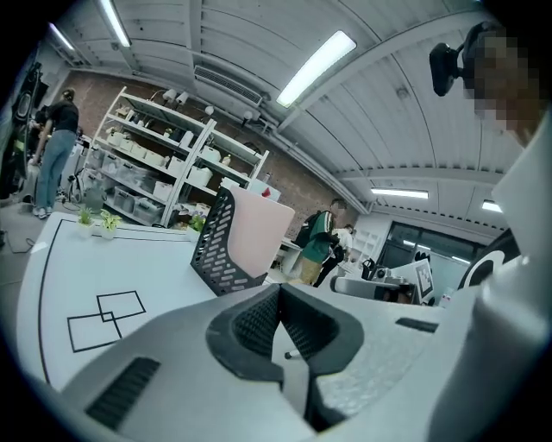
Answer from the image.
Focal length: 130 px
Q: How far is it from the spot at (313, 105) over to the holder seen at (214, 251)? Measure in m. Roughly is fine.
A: 2.5
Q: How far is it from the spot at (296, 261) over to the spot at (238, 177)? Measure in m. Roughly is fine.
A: 2.3
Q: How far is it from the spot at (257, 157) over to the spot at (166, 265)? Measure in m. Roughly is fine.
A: 2.1
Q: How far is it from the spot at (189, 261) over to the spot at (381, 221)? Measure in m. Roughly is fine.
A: 4.9
